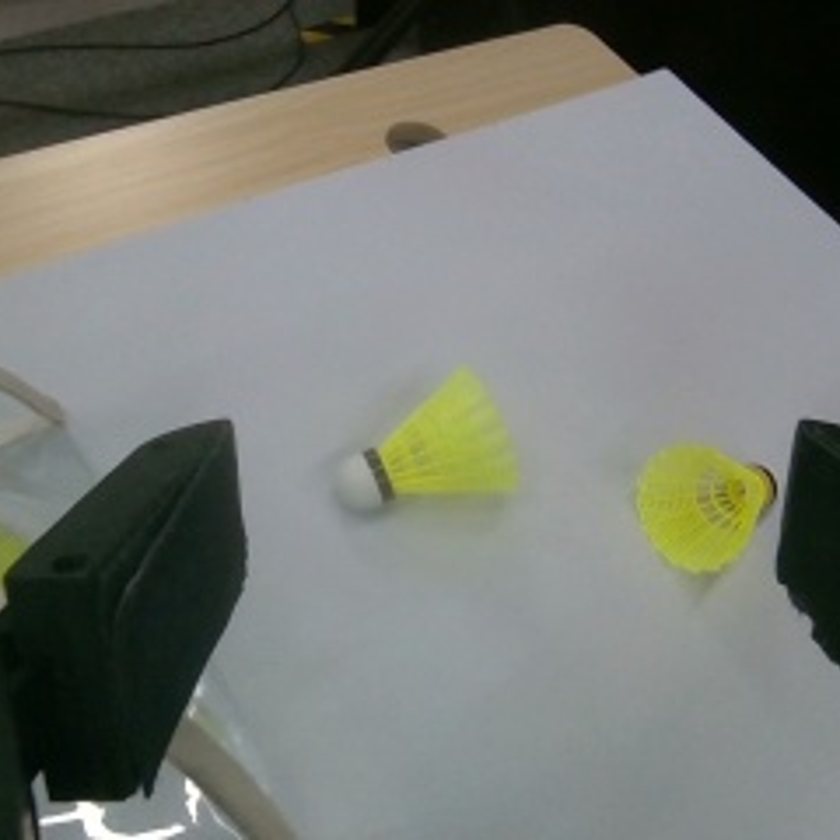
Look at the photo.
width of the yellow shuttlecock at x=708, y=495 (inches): 2
